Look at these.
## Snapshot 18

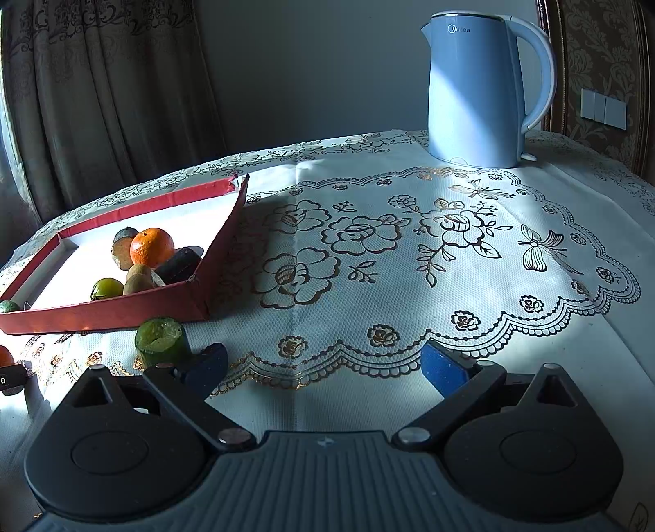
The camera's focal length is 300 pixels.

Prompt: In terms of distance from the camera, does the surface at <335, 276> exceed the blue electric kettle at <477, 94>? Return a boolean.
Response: False

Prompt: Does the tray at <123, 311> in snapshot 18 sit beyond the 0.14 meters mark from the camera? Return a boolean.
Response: True

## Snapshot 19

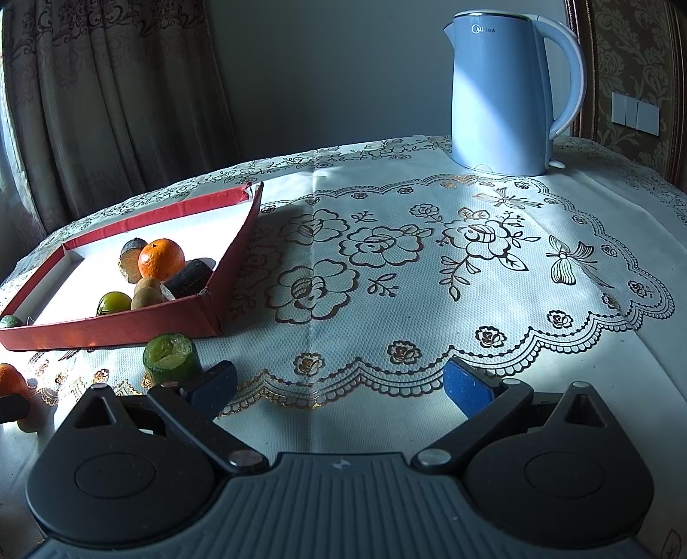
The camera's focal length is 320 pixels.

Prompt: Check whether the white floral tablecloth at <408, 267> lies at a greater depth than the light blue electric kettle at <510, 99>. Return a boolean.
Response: False

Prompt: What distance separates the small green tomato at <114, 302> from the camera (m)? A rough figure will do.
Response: Approximately 0.19 meters.

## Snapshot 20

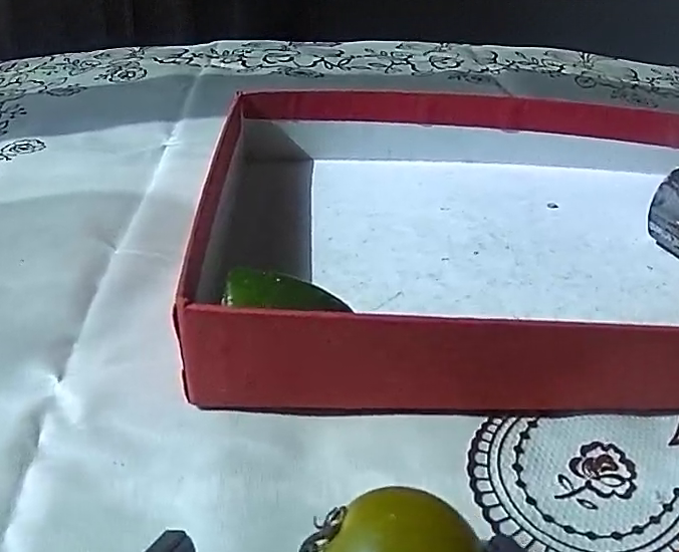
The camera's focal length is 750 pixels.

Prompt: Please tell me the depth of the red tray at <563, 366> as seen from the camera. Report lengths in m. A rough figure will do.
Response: Approximately 0.20 meters.

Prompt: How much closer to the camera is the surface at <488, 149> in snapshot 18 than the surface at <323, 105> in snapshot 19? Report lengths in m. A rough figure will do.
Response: 0.70 meters.

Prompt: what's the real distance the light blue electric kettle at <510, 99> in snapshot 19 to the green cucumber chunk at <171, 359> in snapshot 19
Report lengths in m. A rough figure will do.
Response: Approximately 0.44 meters.

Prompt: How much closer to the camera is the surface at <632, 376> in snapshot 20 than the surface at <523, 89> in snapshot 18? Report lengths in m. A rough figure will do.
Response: 0.11 meters.

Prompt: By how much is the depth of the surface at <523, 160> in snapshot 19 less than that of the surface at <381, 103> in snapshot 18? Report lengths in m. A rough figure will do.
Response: 0.68 meters.

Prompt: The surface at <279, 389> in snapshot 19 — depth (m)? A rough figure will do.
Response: Approximately 0.16 meters.

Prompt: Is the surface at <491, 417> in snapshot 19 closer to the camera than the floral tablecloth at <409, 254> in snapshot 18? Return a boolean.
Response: True

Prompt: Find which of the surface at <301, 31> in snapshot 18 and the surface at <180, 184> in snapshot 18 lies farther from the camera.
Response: The surface at <301, 31> in snapshot 18.

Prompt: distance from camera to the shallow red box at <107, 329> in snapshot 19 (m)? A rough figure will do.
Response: Approximately 0.19 meters.

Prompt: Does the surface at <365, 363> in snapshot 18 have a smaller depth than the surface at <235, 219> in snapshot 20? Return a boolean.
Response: True

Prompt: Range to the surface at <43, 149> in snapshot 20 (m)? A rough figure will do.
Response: Approximately 0.38 meters.

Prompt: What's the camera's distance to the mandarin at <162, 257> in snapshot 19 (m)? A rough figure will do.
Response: Approximately 0.24 meters.

